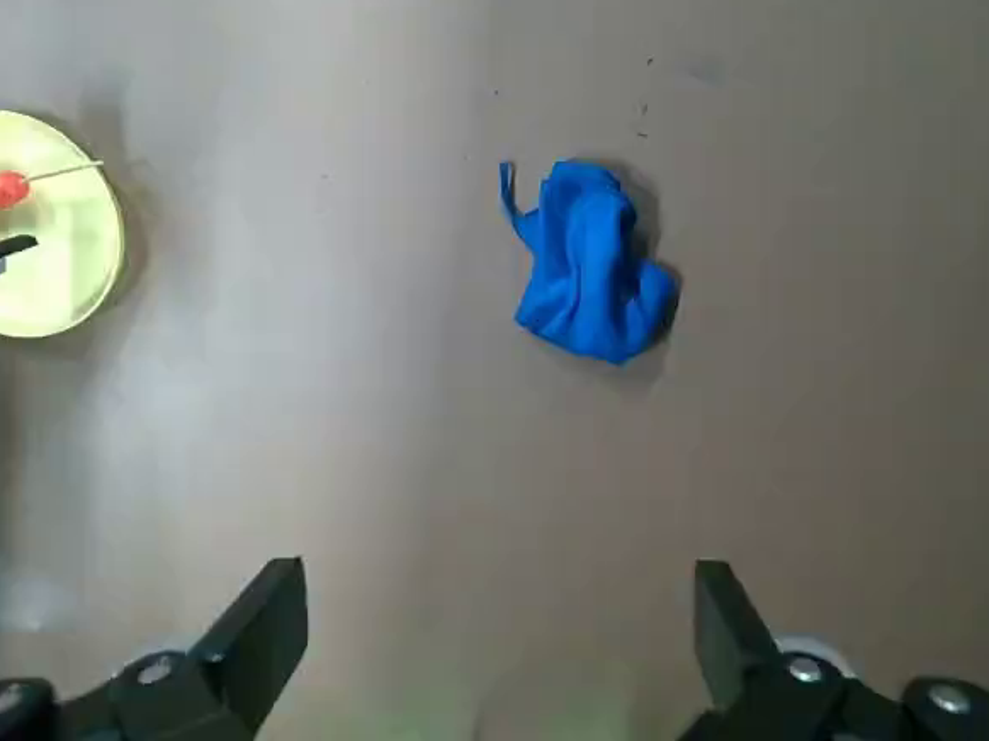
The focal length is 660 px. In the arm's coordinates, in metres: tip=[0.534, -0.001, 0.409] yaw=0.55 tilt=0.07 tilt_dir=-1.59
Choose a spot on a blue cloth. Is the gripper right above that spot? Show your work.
Blue cloth: at (590, 274)
Going straight down, the gripper lands at: (549, 321)
Gap right in the picture ≈ 0.032 m
Gap up in the picture ≈ 0.039 m
Picture right, in the arm's axes = (cos(yaw), sin(yaw)) = (cos(0.55), sin(0.55)) = (0.853, 0.523)
Picture up, in the arm's axes = (-sin(yaw), cos(yaw)) = (-0.523, 0.853)
Move = gap right × picture right + gap up × picture up = 0.032 × (0.853, 0.523) + 0.039 × (-0.523, 0.853) = (0.007, 0.050) m
New position = tip + move = (0.534, -0.001) + (0.007, 0.050) = (0.541, 0.049) m
Distance to move = √(0.007² + 0.050²) = 0.050 m
Lined up (within 0.02 m)? 0.050 ≥ 0.02, so no
